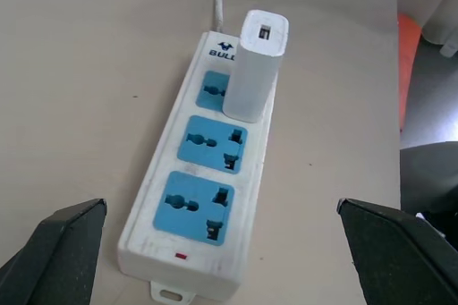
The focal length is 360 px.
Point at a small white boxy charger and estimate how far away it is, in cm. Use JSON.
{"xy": [260, 50], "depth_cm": 16.2}
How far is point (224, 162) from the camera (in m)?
0.179
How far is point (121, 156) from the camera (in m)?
0.223
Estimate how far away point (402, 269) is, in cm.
7.4
